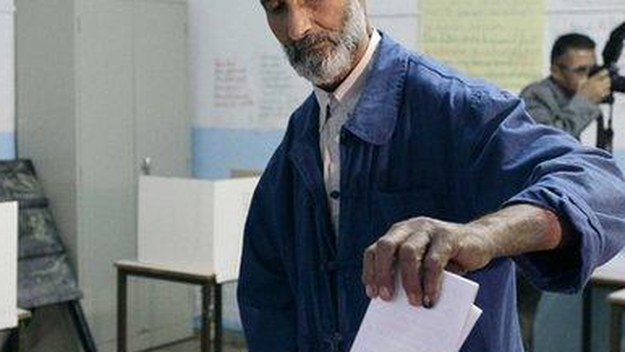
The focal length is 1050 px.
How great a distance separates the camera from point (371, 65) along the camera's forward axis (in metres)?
1.64

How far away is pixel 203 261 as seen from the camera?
3.83m

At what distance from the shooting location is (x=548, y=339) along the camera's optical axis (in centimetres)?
472

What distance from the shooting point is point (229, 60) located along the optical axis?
18.3ft

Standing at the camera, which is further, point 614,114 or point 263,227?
point 614,114

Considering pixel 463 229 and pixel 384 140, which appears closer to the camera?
pixel 463 229

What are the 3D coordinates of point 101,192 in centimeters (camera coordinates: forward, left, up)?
(504, 103, -8)

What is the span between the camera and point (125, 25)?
203 inches

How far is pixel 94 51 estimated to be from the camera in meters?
4.98

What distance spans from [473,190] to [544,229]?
33cm

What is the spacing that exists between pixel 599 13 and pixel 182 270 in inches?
81.6

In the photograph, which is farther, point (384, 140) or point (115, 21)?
point (115, 21)

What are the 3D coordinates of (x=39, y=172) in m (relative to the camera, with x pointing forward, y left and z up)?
(5.04, 1.33, 0.02)

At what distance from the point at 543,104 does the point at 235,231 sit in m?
1.36

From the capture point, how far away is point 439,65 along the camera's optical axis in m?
1.63

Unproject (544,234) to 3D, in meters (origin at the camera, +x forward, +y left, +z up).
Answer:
(1.18, -0.26, -0.06)

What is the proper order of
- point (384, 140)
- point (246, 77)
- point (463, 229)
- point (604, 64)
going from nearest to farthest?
point (463, 229)
point (384, 140)
point (604, 64)
point (246, 77)

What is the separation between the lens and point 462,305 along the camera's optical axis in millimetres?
1015

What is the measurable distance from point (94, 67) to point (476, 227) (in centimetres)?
410

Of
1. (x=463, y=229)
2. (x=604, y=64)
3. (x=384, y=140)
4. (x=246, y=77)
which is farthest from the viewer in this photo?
(x=246, y=77)

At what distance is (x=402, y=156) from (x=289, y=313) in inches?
13.3

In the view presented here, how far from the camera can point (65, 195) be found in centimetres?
494

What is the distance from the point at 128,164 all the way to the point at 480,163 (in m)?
3.92
